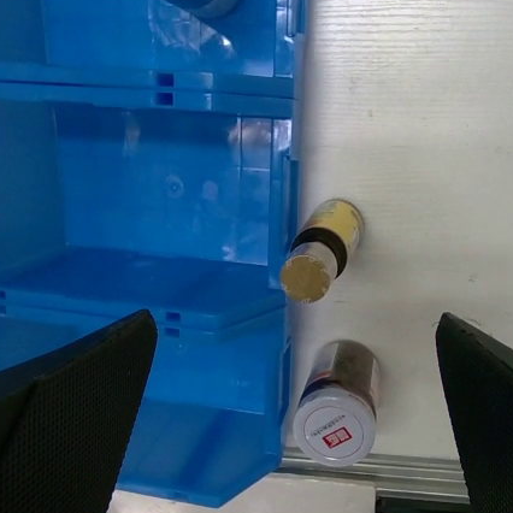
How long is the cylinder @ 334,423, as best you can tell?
approx. 105 millimeters

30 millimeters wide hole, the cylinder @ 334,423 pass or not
nope

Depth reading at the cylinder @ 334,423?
approx. 343 millimeters

